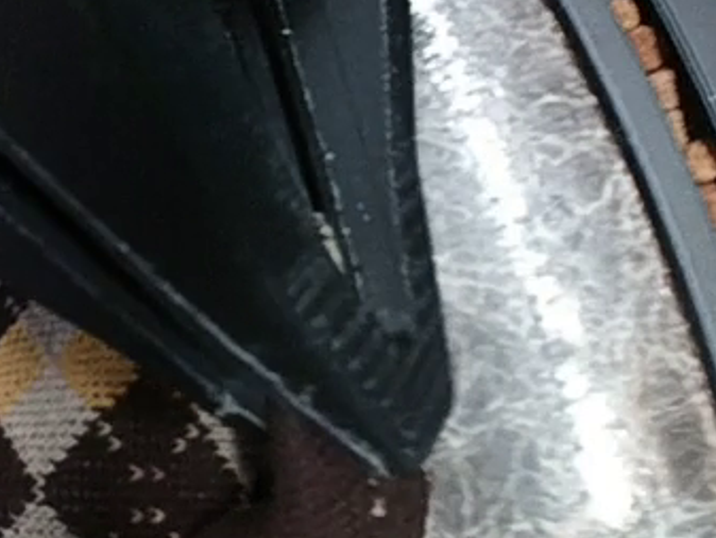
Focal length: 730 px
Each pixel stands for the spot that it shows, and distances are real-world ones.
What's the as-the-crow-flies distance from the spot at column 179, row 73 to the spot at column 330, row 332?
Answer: 3.1 centimetres
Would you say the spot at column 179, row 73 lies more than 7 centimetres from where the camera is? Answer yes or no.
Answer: no
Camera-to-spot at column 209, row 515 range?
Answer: 9.4 centimetres
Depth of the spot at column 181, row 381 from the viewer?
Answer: 7.6 centimetres
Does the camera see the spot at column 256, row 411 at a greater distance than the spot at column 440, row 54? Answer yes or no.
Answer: no
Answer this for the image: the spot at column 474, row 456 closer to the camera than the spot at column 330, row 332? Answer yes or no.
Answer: no
